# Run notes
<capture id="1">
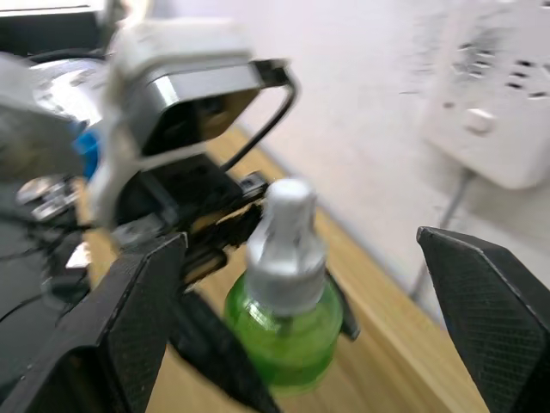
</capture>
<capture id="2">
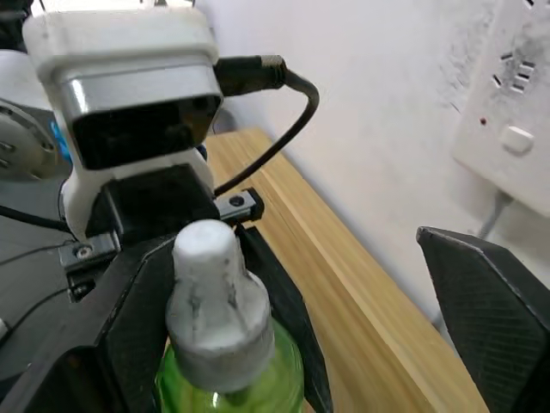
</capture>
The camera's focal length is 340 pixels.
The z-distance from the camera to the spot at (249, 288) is 8 cm.
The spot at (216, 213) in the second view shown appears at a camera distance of 13 cm.
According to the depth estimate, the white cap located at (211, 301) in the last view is 8 cm from the camera.
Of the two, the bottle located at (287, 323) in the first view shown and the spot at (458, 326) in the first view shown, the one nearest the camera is the spot at (458, 326) in the first view shown.
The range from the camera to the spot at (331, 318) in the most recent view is 32 cm.
